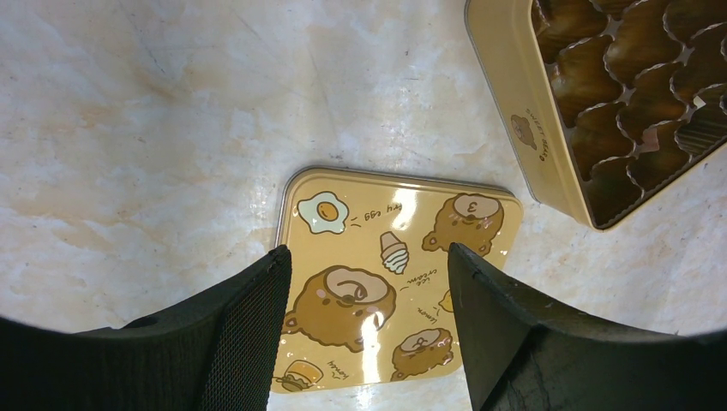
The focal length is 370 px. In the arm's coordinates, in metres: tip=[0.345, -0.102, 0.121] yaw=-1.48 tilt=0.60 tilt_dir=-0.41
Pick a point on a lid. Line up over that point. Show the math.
Lid: pixel (369, 229)
Going straight down, the gripper lands at: (323, 187)
Gap right in the image ≈ 0.031 m
Gap up in the image ≈ -0.033 m
Image right, in the arm's axes = (cos(yaw), sin(yaw)) = (cos(-1.48), sin(-1.48)) = (0.091, -0.996)
Image up, in the arm's axes = (-sin(yaw), cos(yaw)) = (0.996, 0.091)
Move = gap right × image right + gap up × image up = 0.031 × (0.091, -0.996) + (-0.033) × (0.996, 0.091) = (-0.030, -0.034) m
Goal = tip + move = (0.345, -0.102) + (-0.030, -0.034) = (0.315, -0.136) m
Distance to move = √((-0.030)² + (-0.034)²) = 0.045 m
Lined up to begin with (within 0.02 m)? 0.045 ≥ 0.02, so no
